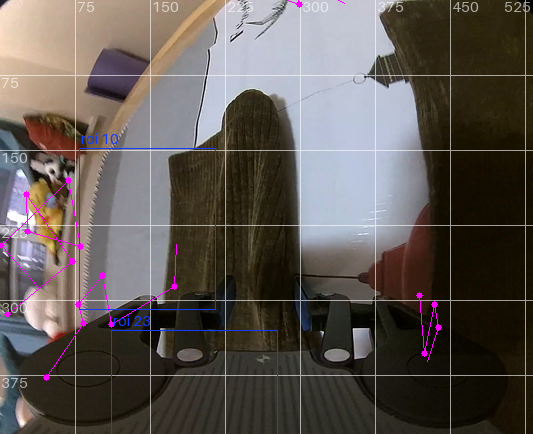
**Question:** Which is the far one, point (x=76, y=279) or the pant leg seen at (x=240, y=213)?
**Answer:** point (x=76, y=279)

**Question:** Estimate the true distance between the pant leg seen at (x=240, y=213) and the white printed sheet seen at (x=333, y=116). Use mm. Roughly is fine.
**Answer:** 84 mm

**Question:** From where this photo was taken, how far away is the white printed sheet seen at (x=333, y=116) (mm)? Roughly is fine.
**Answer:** 136 mm

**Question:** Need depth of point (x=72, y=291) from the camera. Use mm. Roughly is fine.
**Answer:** 913 mm

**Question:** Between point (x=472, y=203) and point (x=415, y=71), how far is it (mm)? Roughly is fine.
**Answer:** 75 mm

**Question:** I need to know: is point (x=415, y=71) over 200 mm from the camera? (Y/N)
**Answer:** N

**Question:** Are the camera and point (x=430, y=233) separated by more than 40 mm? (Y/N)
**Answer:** Y

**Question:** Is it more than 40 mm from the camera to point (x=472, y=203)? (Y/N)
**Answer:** Y

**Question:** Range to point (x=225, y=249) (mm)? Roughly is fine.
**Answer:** 161 mm

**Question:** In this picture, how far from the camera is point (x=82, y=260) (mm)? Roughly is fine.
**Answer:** 969 mm

